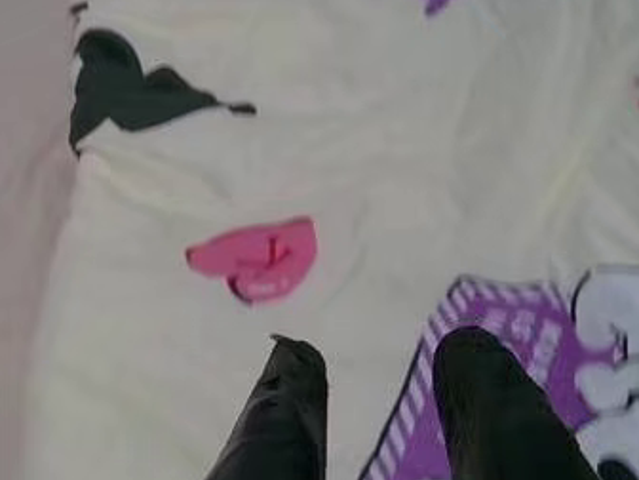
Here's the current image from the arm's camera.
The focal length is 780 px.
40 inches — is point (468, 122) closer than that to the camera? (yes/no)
yes
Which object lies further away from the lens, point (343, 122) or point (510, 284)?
point (343, 122)
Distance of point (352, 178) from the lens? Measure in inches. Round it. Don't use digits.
eighteen inches
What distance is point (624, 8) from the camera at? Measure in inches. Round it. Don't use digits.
twenty inches
